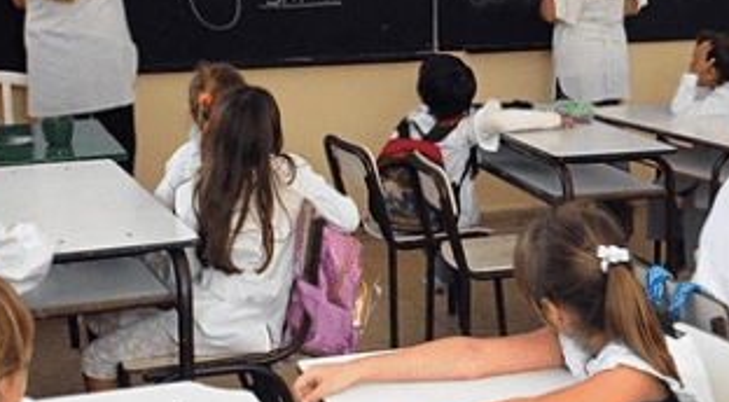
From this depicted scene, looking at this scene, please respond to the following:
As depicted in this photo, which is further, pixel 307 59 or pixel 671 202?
pixel 307 59

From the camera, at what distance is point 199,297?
10.2 ft

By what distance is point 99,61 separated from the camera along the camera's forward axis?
4.94 meters

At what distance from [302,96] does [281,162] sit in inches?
95.3

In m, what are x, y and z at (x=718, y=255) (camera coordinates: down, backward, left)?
(0.12, -2.81, -0.77)

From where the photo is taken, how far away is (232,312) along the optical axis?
3106mm

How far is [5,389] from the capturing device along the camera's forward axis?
5.11ft

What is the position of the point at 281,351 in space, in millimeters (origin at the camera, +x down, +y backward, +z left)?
(344, -3089, 185)

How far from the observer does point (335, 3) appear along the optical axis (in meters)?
5.47

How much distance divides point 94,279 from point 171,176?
32 centimetres

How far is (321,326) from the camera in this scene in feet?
10.0

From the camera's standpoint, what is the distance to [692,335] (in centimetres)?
215

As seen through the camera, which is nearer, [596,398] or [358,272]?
[596,398]

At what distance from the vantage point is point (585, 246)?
2.00 metres

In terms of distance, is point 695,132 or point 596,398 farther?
point 695,132

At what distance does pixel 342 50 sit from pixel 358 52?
0.23 ft

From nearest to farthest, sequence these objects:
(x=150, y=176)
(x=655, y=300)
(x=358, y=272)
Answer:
(x=655, y=300), (x=358, y=272), (x=150, y=176)

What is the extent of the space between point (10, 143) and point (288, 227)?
140 centimetres

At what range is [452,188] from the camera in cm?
390

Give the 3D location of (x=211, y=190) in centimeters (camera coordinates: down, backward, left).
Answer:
(-2, -304, 34)

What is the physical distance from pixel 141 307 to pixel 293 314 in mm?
344

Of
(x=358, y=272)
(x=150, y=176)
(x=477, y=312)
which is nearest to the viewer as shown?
(x=358, y=272)

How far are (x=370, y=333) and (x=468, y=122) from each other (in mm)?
757
